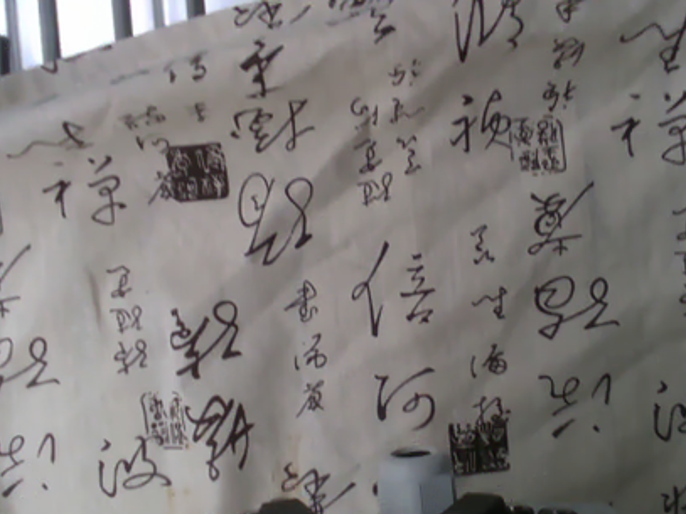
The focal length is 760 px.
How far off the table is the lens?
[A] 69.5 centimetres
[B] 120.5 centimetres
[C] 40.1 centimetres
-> C
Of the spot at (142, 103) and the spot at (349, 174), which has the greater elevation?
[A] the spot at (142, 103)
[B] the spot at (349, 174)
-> A
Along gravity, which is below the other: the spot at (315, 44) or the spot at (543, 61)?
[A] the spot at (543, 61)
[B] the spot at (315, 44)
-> A
